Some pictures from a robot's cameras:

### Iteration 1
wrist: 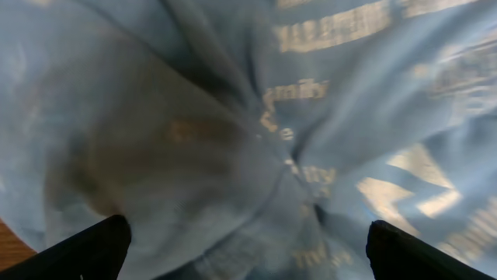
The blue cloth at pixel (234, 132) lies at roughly 0.11 meters from the camera.
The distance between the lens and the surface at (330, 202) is 0.13 meters.
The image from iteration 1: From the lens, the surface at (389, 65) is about 0.11 meters away.
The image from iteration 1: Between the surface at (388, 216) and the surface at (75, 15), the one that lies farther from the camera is the surface at (388, 216).

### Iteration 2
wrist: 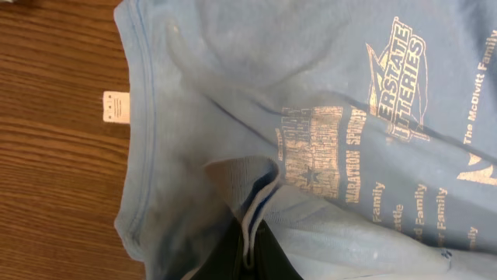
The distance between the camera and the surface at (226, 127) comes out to 0.22 meters.
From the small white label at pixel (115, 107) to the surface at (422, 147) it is 0.27 meters.

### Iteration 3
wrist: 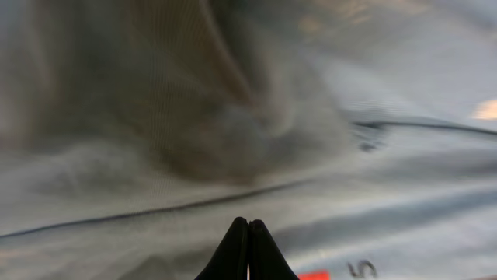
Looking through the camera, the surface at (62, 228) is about 0.11 meters away.
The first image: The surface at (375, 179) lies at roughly 0.13 meters from the camera.

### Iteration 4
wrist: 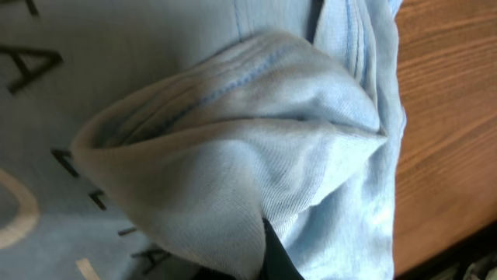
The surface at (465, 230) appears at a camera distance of 0.33 meters.
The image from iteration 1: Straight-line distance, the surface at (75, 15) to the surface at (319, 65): 0.10 meters.

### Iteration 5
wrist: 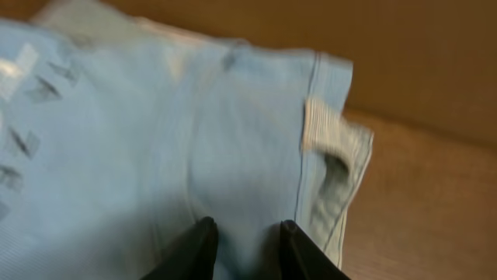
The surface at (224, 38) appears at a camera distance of 0.27 meters.

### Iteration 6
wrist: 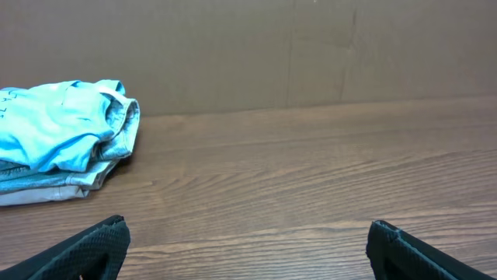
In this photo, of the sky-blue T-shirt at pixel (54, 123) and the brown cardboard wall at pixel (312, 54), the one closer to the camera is the sky-blue T-shirt.
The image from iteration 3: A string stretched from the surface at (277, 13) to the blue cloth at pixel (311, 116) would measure 0.04 meters.
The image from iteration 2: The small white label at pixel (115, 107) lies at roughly 0.22 meters from the camera.
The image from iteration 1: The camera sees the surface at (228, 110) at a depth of 0.11 meters.
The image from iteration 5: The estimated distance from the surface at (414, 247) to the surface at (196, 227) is 0.21 meters.
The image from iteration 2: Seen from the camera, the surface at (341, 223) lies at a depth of 0.22 meters.
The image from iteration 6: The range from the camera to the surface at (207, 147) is 0.47 meters.
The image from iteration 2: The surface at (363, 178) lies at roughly 0.22 meters from the camera.
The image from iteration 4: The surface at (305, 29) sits 0.12 meters from the camera.
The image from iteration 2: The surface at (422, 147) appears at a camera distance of 0.22 meters.
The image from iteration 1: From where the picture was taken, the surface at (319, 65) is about 0.11 meters away.
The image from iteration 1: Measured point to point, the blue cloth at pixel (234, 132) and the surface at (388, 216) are 0.09 meters apart.
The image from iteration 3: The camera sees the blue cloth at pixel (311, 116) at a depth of 0.10 meters.
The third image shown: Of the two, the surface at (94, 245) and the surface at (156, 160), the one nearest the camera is the surface at (156, 160).
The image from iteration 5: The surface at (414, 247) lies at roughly 0.21 meters from the camera.
